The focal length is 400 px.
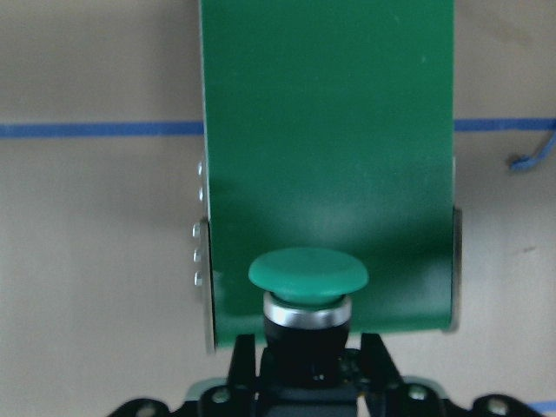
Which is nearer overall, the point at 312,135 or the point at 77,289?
the point at 312,135

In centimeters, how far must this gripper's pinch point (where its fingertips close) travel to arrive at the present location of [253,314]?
8.5

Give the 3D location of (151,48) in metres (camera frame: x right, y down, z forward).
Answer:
(-0.094, -0.116, 0.291)

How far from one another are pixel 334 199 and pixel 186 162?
4.84 inches

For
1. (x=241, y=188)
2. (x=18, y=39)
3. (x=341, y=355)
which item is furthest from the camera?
(x=18, y=39)

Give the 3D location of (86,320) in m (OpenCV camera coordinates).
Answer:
(-0.147, 0.085, 0.303)

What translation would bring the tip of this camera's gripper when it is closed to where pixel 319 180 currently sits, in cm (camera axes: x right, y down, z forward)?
(1.0, -7.5, 7.7)

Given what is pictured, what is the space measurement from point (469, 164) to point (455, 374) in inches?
6.97

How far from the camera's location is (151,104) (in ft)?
0.966

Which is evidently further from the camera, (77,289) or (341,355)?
(77,289)

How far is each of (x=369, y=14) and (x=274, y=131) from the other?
8.8 cm

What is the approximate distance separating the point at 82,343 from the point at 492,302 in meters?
0.330

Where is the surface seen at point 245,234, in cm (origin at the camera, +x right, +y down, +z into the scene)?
(-2.1, 1.5, 23.6)

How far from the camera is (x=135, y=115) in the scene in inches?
11.57

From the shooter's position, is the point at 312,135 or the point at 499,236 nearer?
the point at 312,135

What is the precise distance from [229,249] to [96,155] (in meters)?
0.135

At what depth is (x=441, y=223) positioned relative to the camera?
247mm

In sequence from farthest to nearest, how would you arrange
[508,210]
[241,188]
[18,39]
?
1. [508,210]
2. [18,39]
3. [241,188]

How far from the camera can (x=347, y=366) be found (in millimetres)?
138

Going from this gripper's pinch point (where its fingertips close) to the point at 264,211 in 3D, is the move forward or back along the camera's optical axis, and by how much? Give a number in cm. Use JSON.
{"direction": "forward", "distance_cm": 7.6}

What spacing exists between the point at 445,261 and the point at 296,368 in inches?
6.16

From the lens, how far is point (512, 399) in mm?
106

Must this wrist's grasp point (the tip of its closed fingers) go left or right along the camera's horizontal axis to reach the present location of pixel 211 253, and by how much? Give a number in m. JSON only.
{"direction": "left", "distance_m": 0.053}

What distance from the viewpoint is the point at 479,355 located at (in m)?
0.340

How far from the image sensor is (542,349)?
347 mm

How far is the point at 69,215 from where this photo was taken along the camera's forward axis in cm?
29.5

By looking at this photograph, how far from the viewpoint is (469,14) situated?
0.313 metres
